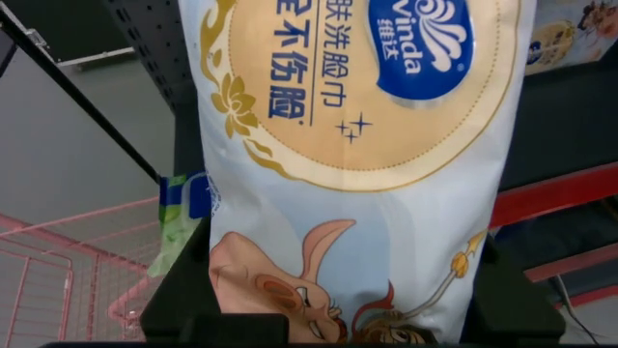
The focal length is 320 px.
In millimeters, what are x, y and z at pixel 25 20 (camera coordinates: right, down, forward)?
(-1721, -971, 1976)

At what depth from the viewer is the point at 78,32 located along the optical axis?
210.6 cm

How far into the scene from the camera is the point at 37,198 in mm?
1770

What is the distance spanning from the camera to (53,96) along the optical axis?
223.5 cm

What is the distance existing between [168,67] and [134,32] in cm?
6.1

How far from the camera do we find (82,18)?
2053mm

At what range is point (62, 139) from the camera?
2.008 meters

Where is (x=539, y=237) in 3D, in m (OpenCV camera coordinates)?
(0.547, 0.137, 0.742)

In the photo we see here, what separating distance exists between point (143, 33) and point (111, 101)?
2.027 meters

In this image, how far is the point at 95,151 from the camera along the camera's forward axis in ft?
6.210

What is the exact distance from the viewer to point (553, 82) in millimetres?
451

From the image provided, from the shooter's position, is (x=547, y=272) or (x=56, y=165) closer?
(x=547, y=272)

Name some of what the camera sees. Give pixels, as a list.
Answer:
- large pale-blue cartoon-printed tissue pack [357, 164]

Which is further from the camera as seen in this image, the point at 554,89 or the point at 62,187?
the point at 62,187

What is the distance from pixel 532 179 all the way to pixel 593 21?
235mm

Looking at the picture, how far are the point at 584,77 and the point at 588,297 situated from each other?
0.998 metres

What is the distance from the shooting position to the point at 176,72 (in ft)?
1.594
